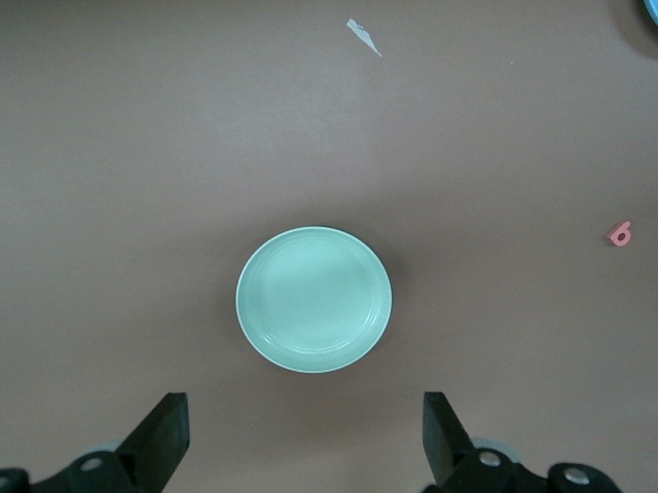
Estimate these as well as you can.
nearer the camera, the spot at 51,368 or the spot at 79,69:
The spot at 79,69
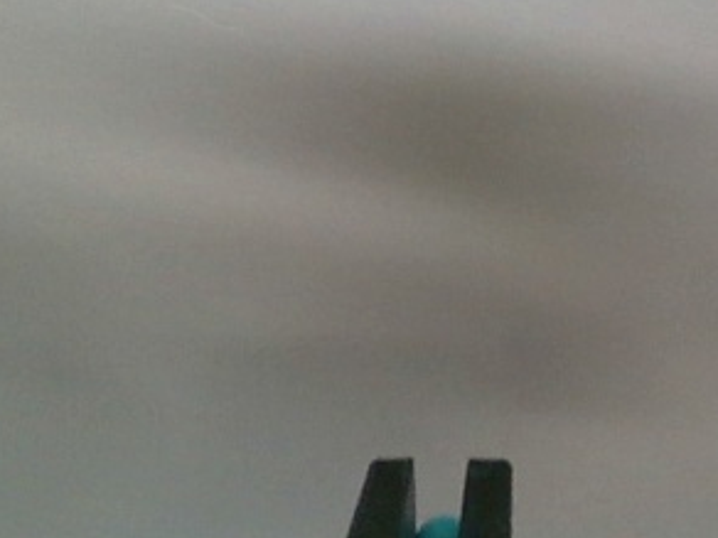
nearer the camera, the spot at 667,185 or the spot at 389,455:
The spot at 667,185
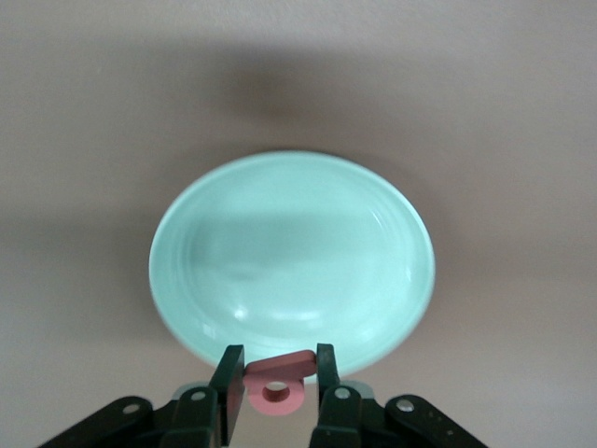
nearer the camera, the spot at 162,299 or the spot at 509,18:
The spot at 509,18
